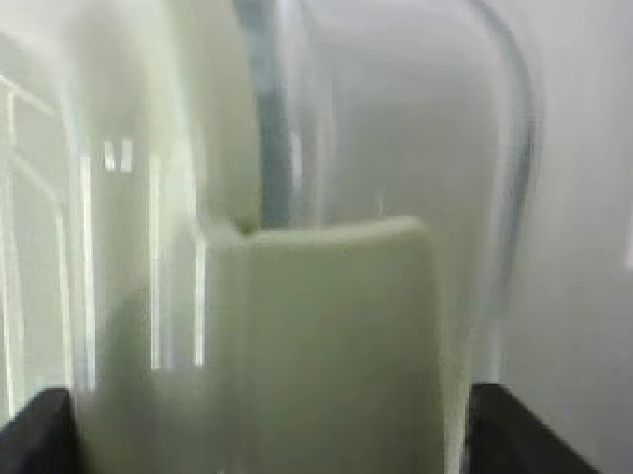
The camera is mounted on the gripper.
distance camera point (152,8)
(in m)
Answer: roughly 0.084 meters
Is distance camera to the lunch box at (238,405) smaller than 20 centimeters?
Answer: yes
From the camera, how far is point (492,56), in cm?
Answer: roughly 12.5 centimeters
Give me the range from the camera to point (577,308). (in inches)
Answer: roughly 4.7 inches
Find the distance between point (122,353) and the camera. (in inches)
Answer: roughly 3.6 inches
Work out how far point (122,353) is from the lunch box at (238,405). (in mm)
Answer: roughly 17 millimeters
